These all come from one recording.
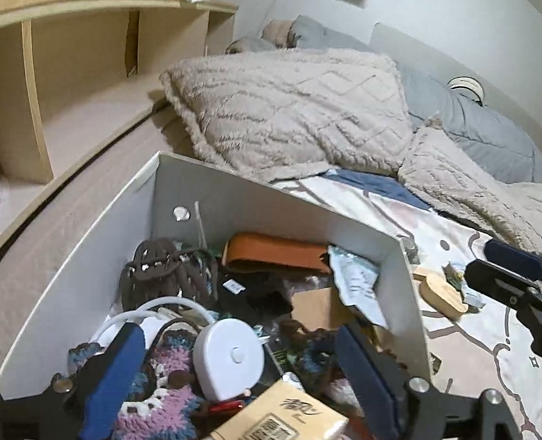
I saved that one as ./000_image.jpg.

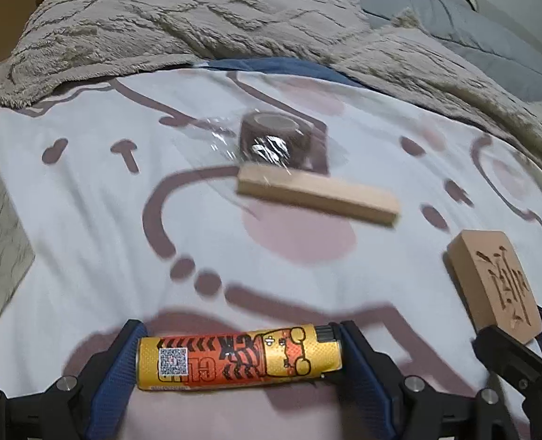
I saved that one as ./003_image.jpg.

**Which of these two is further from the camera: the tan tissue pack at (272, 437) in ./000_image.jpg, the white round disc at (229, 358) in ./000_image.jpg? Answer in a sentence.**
My answer is the white round disc.

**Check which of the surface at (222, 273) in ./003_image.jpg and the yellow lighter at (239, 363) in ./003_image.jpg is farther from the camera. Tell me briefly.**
The surface at (222, 273) in ./003_image.jpg.

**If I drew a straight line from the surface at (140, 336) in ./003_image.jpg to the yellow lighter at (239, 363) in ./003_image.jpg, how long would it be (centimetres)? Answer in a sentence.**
It comes to 4.0 centimetres.

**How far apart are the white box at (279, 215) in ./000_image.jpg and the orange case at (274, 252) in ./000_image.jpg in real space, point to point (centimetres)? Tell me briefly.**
About 3.7 centimetres apart.

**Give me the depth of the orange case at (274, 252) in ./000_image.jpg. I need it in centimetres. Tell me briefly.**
27.9 centimetres.

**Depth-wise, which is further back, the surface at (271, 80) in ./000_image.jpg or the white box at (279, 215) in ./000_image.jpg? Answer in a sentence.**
The farther one is the surface at (271, 80) in ./000_image.jpg.

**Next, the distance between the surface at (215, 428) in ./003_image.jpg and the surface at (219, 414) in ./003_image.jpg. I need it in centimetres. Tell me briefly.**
Around 0.5 centimetres, point to point.

